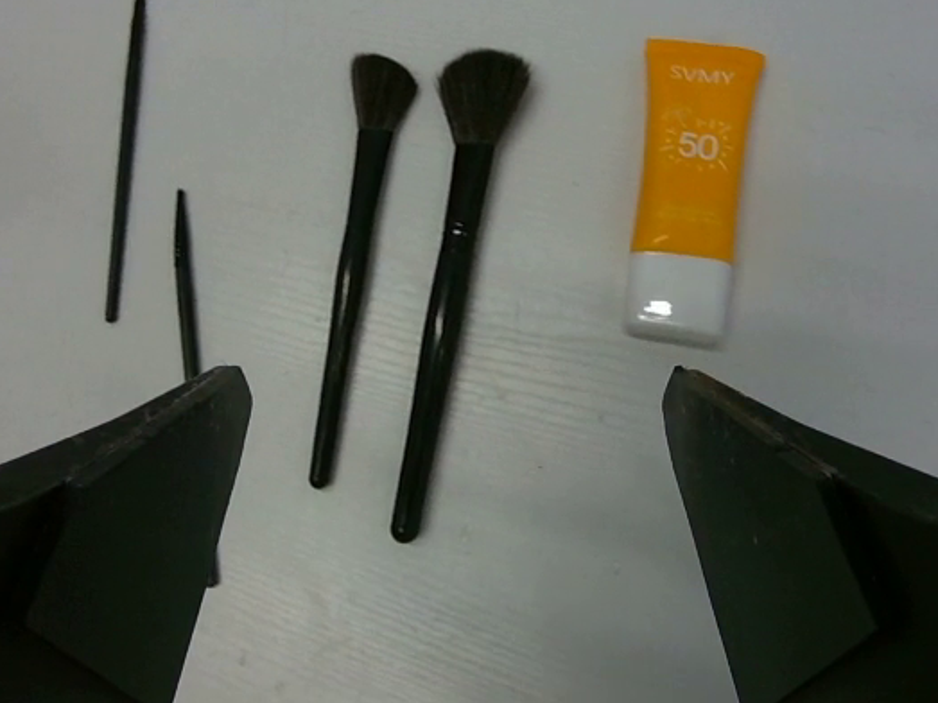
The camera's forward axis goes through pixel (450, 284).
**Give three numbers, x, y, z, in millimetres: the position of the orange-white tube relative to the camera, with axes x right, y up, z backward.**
86, 34, -249

